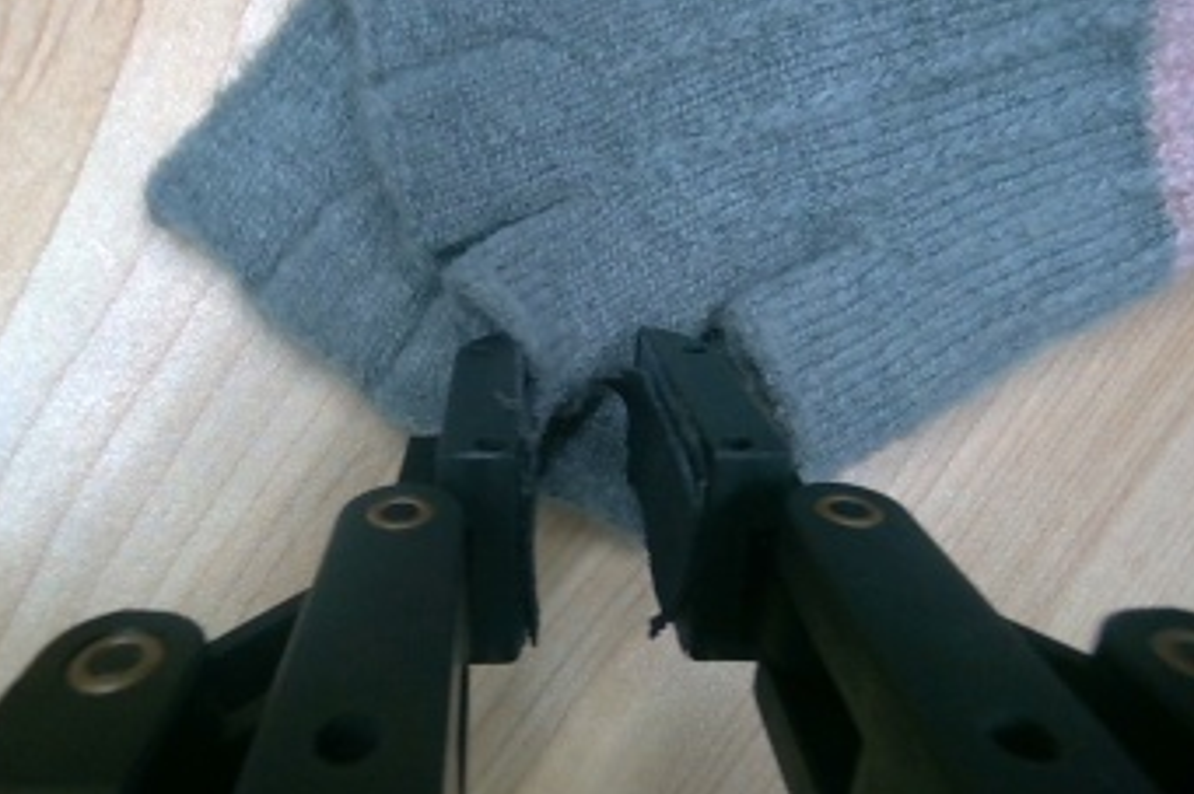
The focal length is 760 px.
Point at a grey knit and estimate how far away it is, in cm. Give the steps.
Position in the image: (831, 173)
Edge pixels: (176, 230), (1167, 230)
Apparent size = 1167 - 176 = 991 px
Real size ~ 14.1 cm
Distance from the camera = focal length * real size / apparent size = 760 * 14.1 / 991 = 10.8 cm
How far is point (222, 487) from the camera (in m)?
0.12
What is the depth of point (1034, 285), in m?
0.10
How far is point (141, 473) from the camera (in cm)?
11.4
